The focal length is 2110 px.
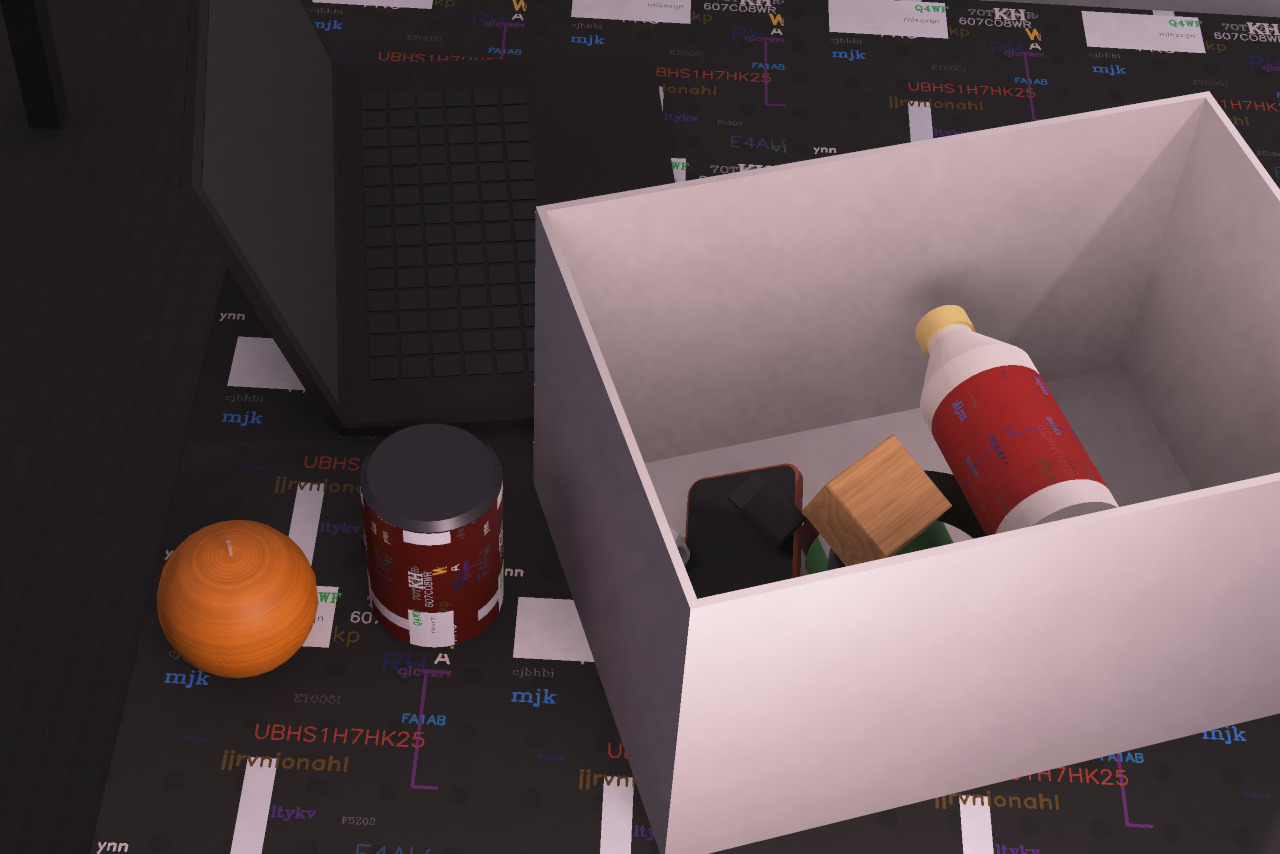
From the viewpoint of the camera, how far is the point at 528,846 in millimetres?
1078

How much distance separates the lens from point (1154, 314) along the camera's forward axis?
1255 millimetres

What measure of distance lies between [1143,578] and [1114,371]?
33.2cm

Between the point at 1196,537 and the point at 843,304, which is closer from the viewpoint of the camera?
the point at 1196,537

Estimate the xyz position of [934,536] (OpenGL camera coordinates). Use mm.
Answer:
(157, -58, -1122)

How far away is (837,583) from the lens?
0.927 metres

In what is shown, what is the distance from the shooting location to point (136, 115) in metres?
2.806

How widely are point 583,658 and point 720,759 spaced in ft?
0.534

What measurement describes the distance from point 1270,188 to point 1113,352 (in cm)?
21.5

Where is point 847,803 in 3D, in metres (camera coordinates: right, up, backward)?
(0.106, -0.193, -1.083)

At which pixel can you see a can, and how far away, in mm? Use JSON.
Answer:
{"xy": [433, 534], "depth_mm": 1075}

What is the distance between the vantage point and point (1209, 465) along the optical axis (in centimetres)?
122.5

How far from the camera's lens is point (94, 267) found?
261.8cm

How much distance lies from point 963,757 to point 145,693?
433 mm

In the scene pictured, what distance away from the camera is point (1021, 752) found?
109.7cm

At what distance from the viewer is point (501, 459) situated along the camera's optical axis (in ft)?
4.087

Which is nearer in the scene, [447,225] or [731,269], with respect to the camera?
[731,269]

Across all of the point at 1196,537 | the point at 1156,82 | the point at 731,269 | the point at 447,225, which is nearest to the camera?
the point at 1196,537
